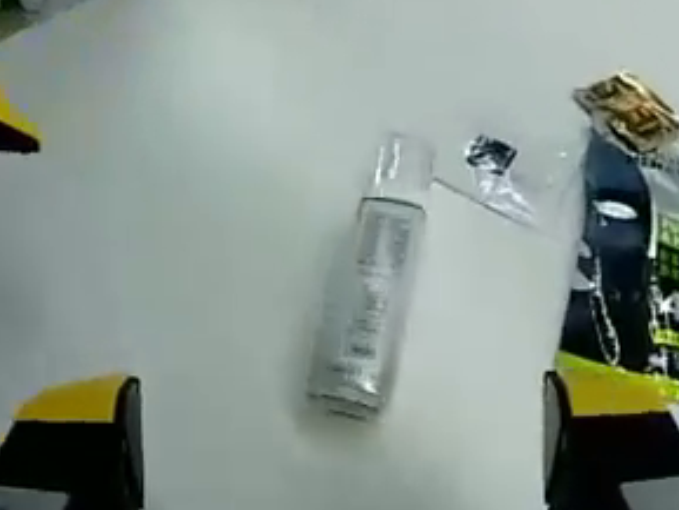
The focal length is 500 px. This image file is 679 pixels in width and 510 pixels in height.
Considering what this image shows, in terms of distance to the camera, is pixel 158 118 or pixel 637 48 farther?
pixel 637 48

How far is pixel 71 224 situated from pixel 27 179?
5.3 cm

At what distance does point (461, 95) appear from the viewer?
279 mm

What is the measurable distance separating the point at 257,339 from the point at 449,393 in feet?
0.261

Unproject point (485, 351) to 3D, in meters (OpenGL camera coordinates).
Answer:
(0.059, -0.041, -0.196)

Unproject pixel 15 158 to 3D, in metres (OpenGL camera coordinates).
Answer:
(-0.201, 0.050, -0.256)

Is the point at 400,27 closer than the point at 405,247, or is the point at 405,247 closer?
the point at 405,247

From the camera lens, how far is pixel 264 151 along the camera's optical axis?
25.7cm

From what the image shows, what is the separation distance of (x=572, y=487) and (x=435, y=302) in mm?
129

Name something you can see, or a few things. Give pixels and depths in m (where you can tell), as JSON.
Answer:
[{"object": "round white table", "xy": [254, 43], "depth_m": 0.312}, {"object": "small gold packet", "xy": [628, 106], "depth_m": 0.271}, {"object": "small clear packet", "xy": [494, 165]}, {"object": "silver tube-shaped bottle", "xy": [372, 299], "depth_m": 0.176}]

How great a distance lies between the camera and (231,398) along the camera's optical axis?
0.612ft

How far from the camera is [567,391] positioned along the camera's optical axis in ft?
0.332

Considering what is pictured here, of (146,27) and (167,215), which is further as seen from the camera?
(146,27)

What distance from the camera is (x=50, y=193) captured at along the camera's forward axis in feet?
0.792

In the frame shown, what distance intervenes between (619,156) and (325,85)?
18.0 cm

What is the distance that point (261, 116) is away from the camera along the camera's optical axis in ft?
0.891

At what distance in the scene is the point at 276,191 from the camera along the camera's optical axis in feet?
0.794

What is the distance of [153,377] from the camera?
0.190 m
